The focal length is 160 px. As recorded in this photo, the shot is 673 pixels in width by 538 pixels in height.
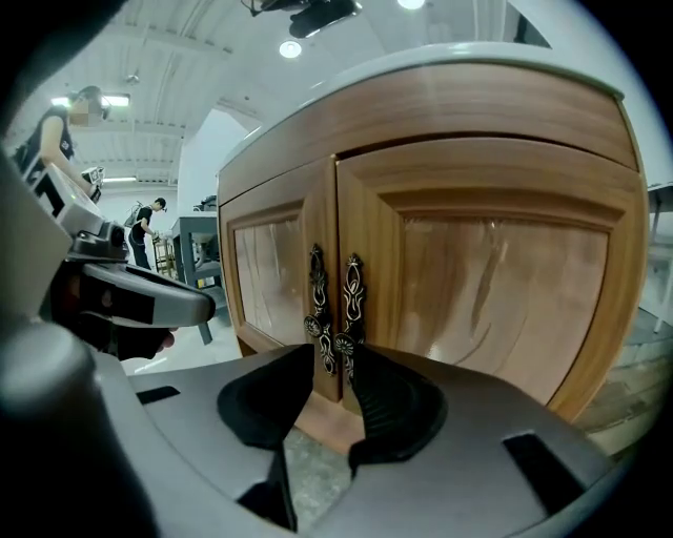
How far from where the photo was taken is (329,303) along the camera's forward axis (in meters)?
0.14

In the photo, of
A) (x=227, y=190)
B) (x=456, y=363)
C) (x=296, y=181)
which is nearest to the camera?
(x=456, y=363)

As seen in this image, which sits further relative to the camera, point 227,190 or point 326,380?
point 227,190

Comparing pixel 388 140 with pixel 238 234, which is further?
pixel 238 234

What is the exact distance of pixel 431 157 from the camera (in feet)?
0.28

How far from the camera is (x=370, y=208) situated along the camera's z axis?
111 millimetres

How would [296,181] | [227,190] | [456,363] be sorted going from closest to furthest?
[456,363], [296,181], [227,190]

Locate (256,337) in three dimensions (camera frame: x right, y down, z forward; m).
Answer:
(-0.145, 0.133, 0.259)

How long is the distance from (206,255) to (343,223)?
1.38 metres

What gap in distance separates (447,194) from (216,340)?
48.62 inches

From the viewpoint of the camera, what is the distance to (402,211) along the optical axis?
104mm

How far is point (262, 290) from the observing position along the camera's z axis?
8.82 inches

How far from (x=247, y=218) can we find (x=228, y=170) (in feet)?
0.40

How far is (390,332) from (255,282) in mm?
207

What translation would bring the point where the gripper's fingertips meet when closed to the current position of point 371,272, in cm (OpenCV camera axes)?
(3.5, -4.8, 1.3)

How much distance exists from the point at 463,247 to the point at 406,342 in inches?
3.37

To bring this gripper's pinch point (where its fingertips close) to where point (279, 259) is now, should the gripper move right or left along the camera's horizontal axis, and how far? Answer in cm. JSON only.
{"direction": "left", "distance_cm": 6.1}

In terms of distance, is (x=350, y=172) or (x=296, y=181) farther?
(x=296, y=181)

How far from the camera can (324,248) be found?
137mm

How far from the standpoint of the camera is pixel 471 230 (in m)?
0.08

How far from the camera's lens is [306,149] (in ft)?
0.45

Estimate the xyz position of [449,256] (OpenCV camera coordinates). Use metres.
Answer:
(0.078, -0.006, 0.095)

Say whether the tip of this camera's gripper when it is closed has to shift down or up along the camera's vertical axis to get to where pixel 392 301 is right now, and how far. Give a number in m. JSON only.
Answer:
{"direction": "up", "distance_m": 0.026}

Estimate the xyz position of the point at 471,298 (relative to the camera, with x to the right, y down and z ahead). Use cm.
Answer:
(9.5, 2.3, 8.9)

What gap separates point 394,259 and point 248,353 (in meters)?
0.40

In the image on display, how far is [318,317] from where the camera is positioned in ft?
0.47

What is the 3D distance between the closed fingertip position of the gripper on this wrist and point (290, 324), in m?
0.11
